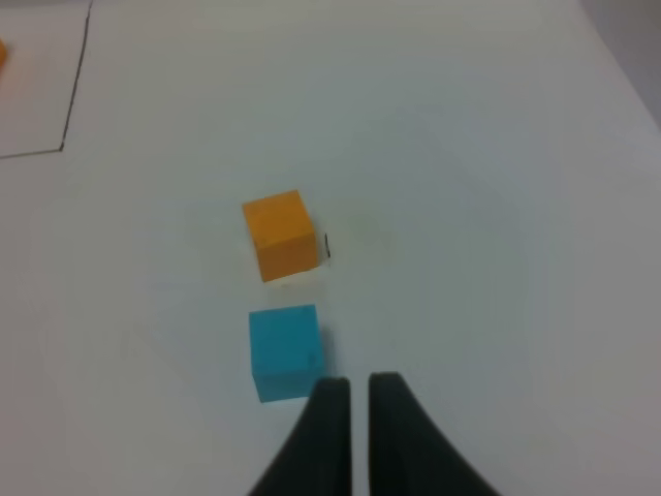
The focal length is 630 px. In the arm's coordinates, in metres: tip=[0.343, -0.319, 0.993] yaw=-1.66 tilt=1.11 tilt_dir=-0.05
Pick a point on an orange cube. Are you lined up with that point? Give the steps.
Orange cube: pixel (280, 235)
Spot straight below the gripper: below the image
Offset right in the image: about -0.040 m
Offset up in the image: about 0.213 m
Image right, in the arm's axes = (cos(yaw), sin(yaw)) = (cos(-1.66), sin(-1.66)) = (-0.089, -0.996)
Image up, in the arm's axes = (-sin(yaw), cos(yaw)) = (0.996, -0.089)
Move = offset right * image right + offset up * image up = -0.040 * (-0.089, -0.996) + 0.213 * (0.996, -0.089) = (0.216, 0.021) m
New position = tip + move = (0.343, -0.319) + (0.216, 0.021) = (0.559, -0.298) m
Distance to move = sqrt(0.216^2 + 0.021^2) = 0.217 m
Lined up (within 0.02 m)? 0.217 >= 0.02, so no
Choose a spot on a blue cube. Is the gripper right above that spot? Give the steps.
Blue cube: pixel (286, 350)
Spot straight below the gripper: below the image
Offset right in the image: about -0.035 m
Offset up in the image: about 0.132 m
Image right, in the arm's axes = (cos(yaw), sin(yaw)) = (cos(-1.66), sin(-1.66)) = (-0.089, -0.996)
Image up, in the arm's axes = (-sin(yaw), cos(yaw)) = (0.996, -0.089)
Move = offset right * image right + offset up * image up = -0.035 * (-0.089, -0.996) + 0.132 * (0.996, -0.089) = (0.135, 0.023) m
New position = tip + move = (0.343, -0.319) + (0.135, 0.023) = (0.478, -0.296) m
Distance to move = sqrt(0.135^2 + 0.023^2) = 0.137 m
Lined up (within 0.02 m)? 0.137 >= 0.02, so no
